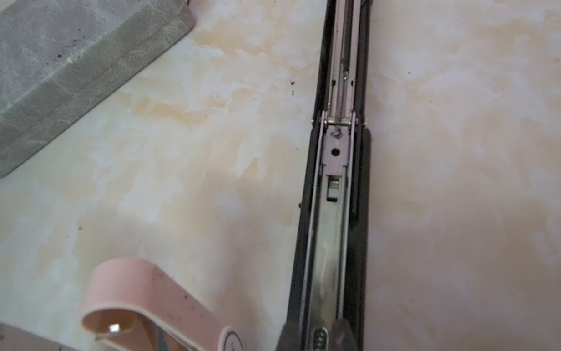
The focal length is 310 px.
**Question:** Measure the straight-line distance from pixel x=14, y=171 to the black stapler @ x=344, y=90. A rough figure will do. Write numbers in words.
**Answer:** Twenty-one centimetres.

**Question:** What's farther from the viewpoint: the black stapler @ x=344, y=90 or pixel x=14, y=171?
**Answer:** Pixel x=14, y=171.

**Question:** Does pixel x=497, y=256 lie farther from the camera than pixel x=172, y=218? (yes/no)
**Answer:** No.

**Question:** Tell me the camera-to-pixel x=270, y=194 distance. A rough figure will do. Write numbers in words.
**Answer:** Seventeen centimetres.

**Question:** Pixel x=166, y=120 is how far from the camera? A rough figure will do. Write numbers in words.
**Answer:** Nineteen centimetres.

